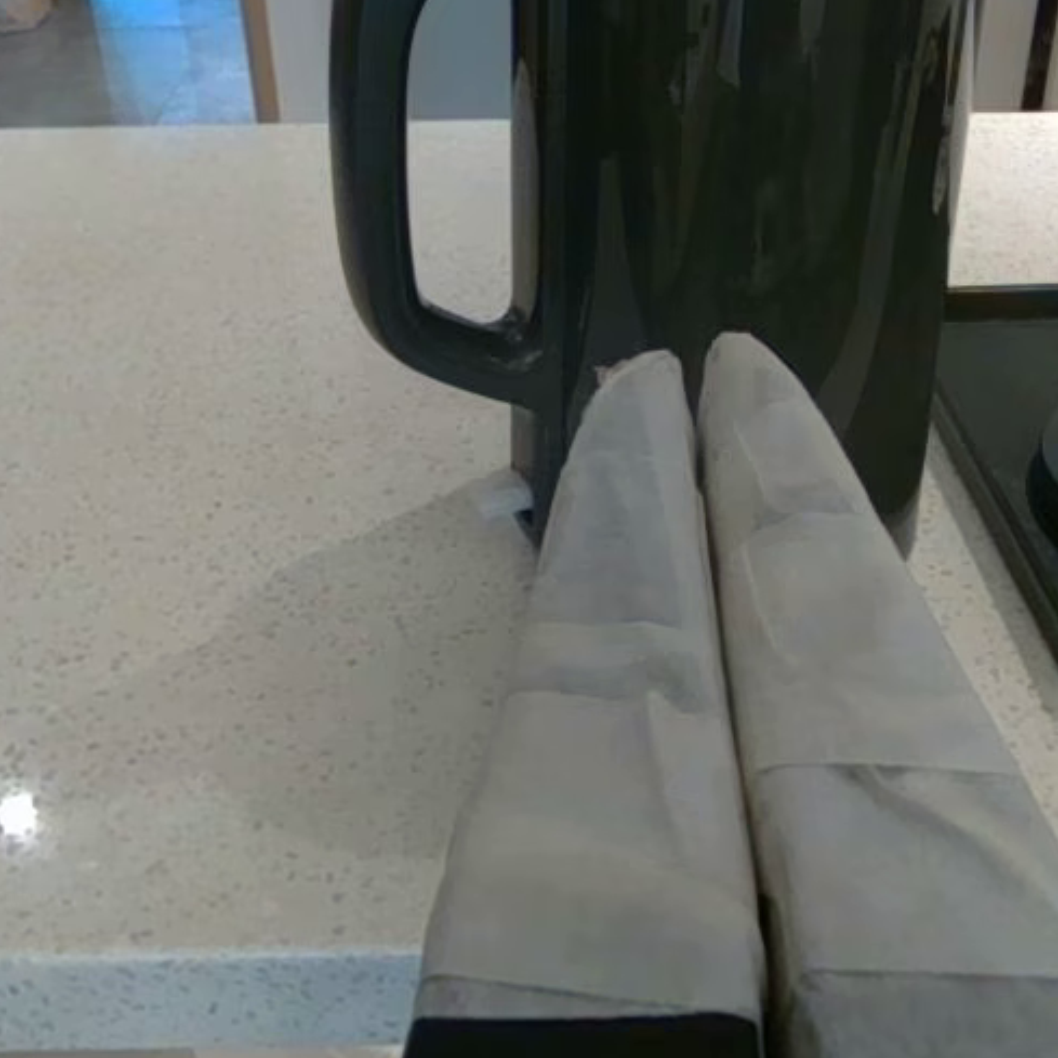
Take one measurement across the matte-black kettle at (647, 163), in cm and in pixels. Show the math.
Physical size: about 17.2 cm
Opposite edges: (329, 163), (959, 163)
Apparent size = 959 - 329 = 630 px
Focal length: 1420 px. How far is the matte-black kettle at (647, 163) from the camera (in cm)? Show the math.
Distance = focal length * physical size / apparent size = 1420 * 17.2 / 630 = 38.8 cm
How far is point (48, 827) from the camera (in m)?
0.397
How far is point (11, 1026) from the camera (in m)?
0.371
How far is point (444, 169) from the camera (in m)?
0.794
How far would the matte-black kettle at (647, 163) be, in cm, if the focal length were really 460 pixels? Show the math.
Distance = focal length * physical size / apparent size = 460 * 17.2 / 630 = 12.6 cm
